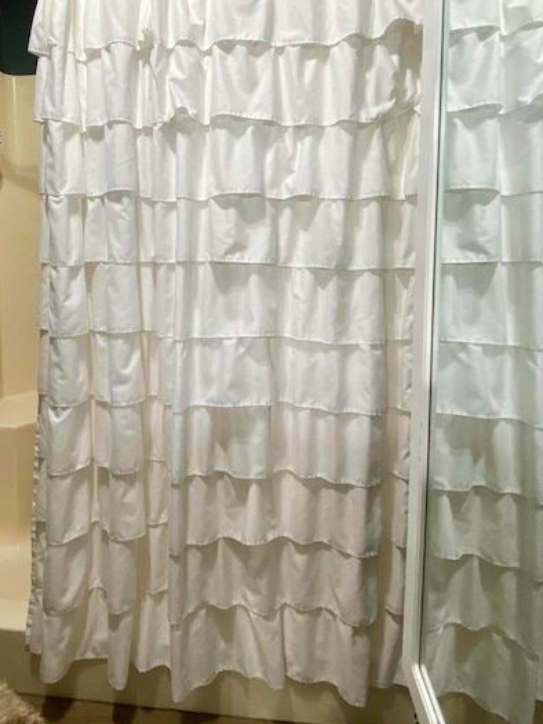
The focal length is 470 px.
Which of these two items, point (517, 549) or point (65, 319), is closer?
point (517, 549)

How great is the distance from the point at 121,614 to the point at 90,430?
0.47 meters

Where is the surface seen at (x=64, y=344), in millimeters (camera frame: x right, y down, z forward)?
(-524, -51, 1127)

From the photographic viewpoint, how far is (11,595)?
156 cm

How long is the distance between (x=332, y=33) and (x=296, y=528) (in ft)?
3.89

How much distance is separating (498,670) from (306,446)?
505 millimetres

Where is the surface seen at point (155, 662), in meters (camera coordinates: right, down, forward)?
(-0.33, 0.77, 1.39)

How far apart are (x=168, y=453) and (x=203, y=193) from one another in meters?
0.64

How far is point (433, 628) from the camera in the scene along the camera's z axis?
1.00 meters

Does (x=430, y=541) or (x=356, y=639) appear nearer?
(x=430, y=541)

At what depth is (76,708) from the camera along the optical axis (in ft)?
4.78

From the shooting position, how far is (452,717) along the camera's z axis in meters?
0.93

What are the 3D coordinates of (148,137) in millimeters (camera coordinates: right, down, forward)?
(-299, -547, 1024)

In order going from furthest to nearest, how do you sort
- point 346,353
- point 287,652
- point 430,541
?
point 287,652 → point 346,353 → point 430,541

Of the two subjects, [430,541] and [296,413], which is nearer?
[430,541]

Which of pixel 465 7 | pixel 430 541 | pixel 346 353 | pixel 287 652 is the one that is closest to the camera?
pixel 465 7

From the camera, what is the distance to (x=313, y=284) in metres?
1.13

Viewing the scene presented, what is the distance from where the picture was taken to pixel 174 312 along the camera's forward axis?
1105mm

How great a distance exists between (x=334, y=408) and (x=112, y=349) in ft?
1.83

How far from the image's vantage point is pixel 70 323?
3.65ft

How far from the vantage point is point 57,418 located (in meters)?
1.18

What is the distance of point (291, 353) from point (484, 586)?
557 millimetres

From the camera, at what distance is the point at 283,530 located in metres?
1.30
